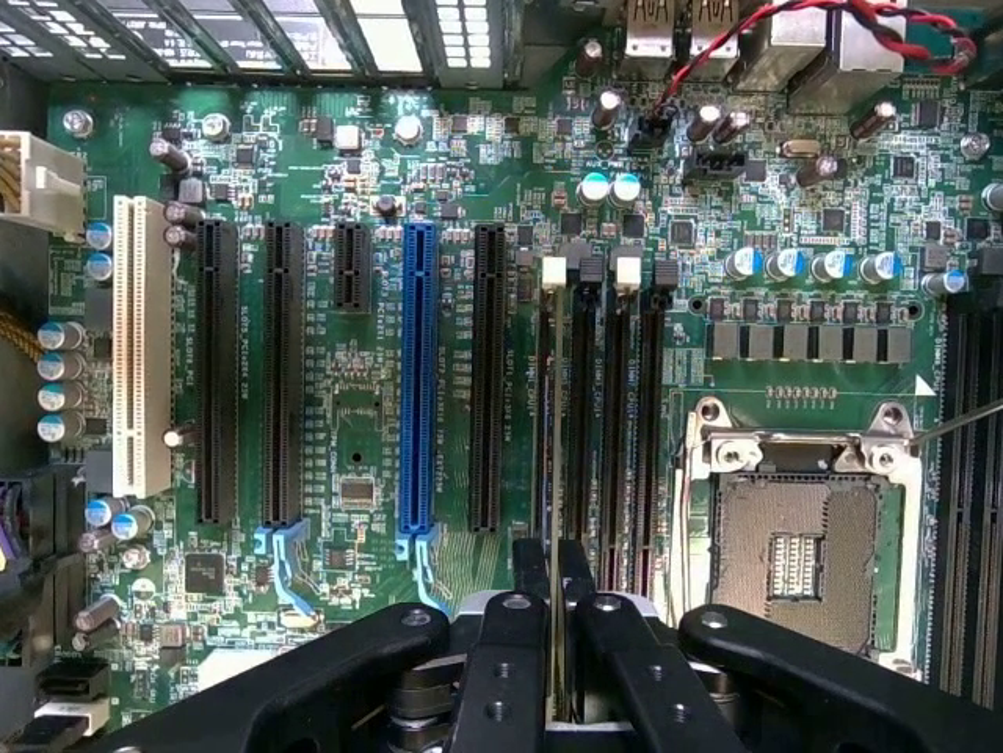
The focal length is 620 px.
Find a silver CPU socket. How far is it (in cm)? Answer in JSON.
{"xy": [792, 549], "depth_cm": 18.9}
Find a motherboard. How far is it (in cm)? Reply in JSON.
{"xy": [362, 472], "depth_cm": 19.1}
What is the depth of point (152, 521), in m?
0.190
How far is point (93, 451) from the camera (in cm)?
18.6
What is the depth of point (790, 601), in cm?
18.9
